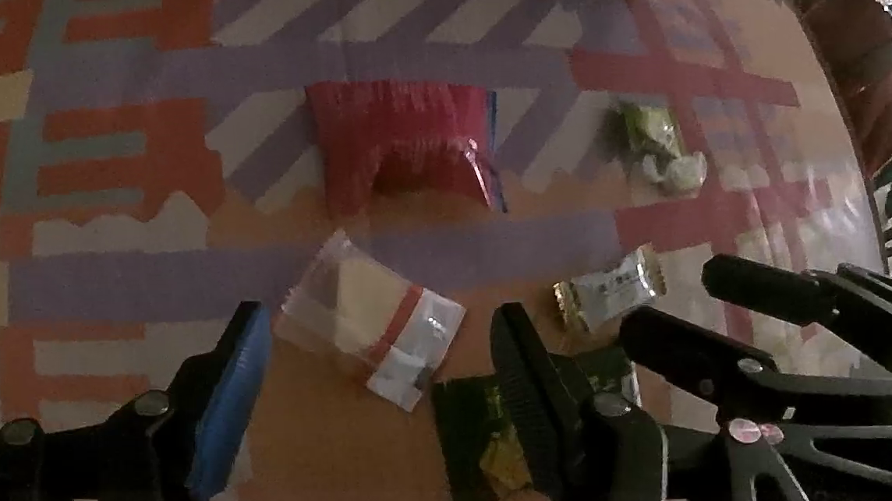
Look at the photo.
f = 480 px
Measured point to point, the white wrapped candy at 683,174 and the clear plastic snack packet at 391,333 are 16.8 cm apart.
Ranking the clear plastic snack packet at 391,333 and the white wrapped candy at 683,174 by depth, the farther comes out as the white wrapped candy.
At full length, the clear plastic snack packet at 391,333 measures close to 5.9 cm.
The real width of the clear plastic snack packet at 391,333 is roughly 3.9 cm.
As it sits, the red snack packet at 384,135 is 3.0 cm tall.
